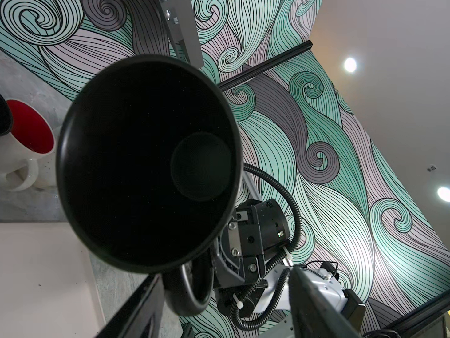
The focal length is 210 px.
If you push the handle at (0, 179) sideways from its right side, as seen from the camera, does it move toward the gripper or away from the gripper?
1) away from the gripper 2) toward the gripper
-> 1
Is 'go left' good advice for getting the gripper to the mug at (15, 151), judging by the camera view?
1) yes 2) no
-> 1
